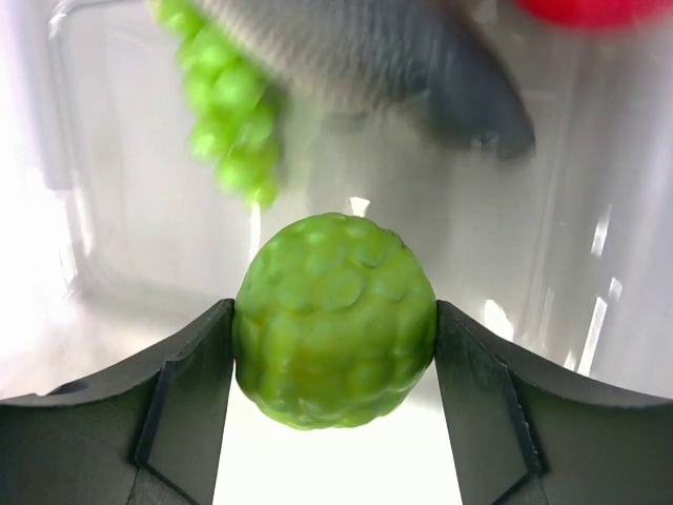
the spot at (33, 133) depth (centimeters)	30
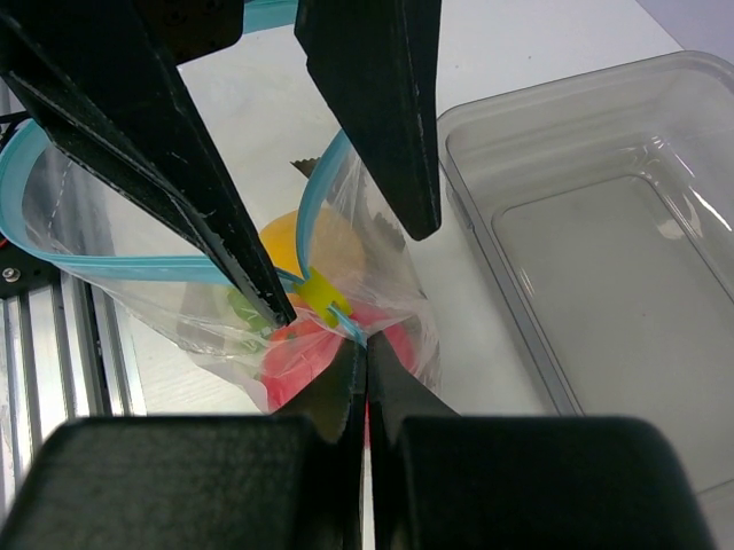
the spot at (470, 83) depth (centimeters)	53
